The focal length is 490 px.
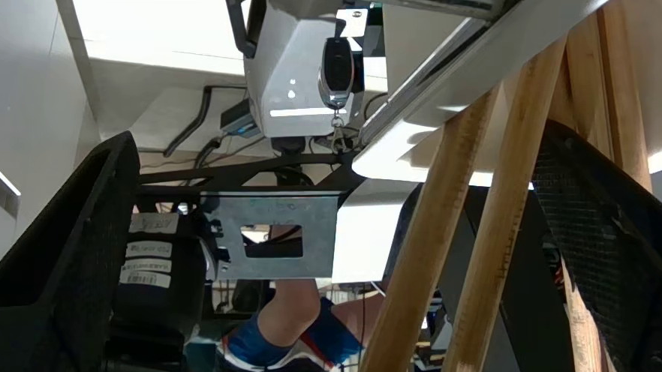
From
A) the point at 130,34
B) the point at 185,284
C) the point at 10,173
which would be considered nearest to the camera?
the point at 185,284

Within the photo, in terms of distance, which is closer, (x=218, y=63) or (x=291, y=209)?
(x=291, y=209)

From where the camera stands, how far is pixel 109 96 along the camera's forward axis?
1.11 metres

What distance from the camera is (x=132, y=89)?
109.2 cm

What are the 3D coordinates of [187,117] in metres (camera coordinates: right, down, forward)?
(-0.373, -0.176, 1.215)

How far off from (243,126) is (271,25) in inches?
26.39

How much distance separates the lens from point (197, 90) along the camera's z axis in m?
1.12

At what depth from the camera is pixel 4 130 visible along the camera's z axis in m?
0.57

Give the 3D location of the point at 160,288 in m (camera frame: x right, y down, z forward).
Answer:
(-0.134, 0.080, 0.374)

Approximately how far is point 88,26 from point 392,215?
2.588 ft

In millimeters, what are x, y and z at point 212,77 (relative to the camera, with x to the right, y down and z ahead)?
(-275, -247, 1079)

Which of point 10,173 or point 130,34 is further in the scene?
point 130,34

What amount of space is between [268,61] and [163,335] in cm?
40.3

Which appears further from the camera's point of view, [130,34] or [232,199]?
[130,34]

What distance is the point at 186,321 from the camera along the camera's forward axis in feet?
1.24

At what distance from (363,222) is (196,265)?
0.475 ft

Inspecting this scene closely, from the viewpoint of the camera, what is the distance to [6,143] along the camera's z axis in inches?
23.10

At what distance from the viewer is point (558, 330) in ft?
1.09

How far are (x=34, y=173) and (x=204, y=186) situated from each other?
0.47 meters

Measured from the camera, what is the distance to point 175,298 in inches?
14.81

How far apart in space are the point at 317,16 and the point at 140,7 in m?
0.48

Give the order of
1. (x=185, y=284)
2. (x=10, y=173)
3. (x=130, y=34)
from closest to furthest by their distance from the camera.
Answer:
(x=185, y=284) → (x=10, y=173) → (x=130, y=34)

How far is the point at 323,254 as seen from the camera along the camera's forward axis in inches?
17.56
